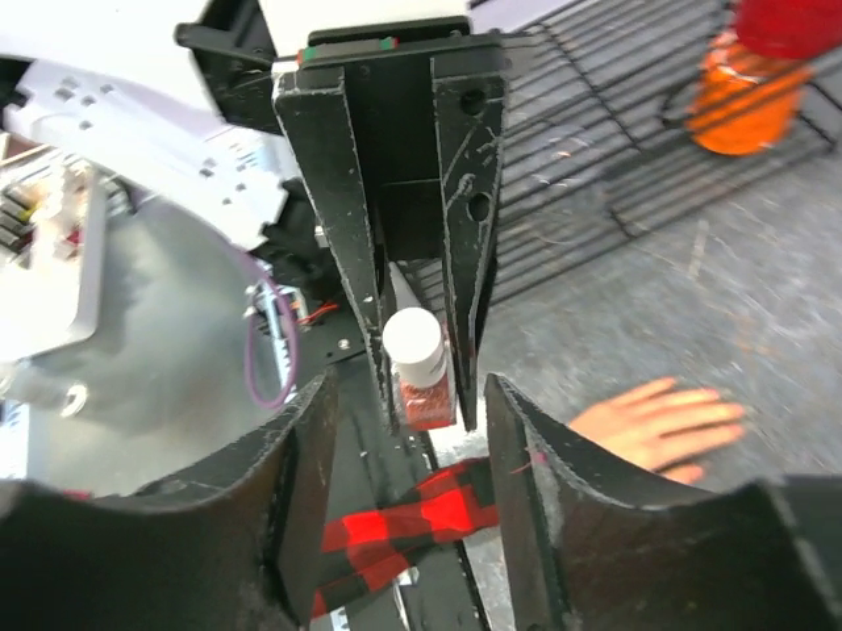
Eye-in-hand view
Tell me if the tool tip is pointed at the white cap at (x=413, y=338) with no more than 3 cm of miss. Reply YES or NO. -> YES.
